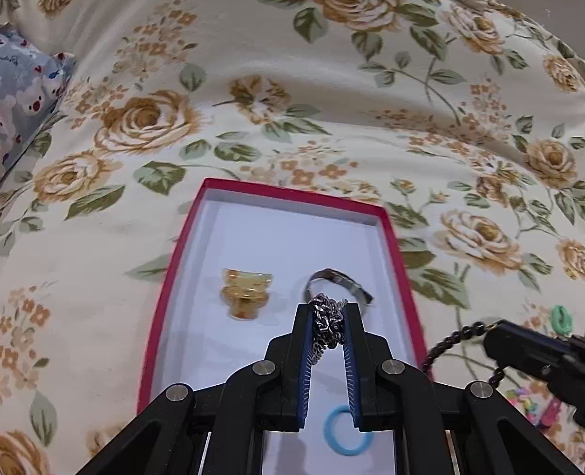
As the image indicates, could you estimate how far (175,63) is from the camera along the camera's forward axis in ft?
1.233

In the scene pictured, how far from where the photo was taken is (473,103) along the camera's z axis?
444mm

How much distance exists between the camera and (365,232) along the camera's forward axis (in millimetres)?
329

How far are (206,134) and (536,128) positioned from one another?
0.701 metres

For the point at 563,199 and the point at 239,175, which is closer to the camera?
the point at 239,175

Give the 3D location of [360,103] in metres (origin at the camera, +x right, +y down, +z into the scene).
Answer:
(0.112, -0.233, 0.448)

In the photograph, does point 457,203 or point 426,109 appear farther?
point 426,109

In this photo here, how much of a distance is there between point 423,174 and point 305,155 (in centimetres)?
19.2

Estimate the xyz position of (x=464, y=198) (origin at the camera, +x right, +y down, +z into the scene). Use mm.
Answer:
(272, -63, 398)

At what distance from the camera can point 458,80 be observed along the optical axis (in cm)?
42.4

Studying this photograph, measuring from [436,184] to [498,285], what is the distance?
0.629 ft

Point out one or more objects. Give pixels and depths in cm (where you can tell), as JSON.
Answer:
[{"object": "red-rimmed white box", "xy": [204, 344], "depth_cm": 20.9}, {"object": "blue band", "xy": [344, 426]}, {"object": "green ring", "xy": [561, 319]}, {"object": "silver ring", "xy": [339, 282]}, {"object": "dark bead bracelet", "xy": [451, 342]}, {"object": "silver chain", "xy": [327, 324]}]

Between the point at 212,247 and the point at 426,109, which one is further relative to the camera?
the point at 426,109

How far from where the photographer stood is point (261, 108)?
0.439 metres

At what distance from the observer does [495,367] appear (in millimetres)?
217

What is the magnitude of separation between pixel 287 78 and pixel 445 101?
0.297 m

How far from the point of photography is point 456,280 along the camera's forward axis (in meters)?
0.295

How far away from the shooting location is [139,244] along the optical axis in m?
0.277
